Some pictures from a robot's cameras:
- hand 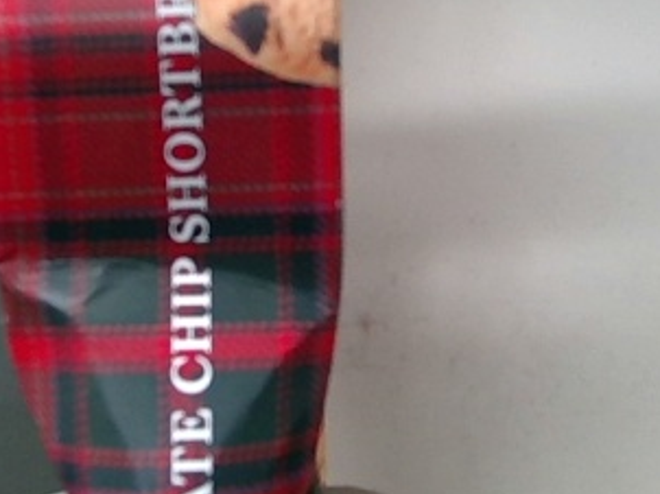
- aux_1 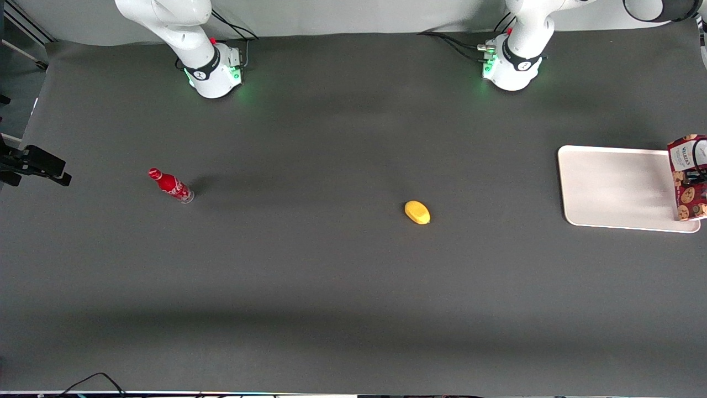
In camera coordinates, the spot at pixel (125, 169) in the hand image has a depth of 3.4in.
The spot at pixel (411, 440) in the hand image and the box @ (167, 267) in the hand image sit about 4.9in from each other.
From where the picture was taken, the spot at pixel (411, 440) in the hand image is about 7.9in away.
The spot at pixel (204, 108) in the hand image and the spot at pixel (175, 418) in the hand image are 1.3in apart.
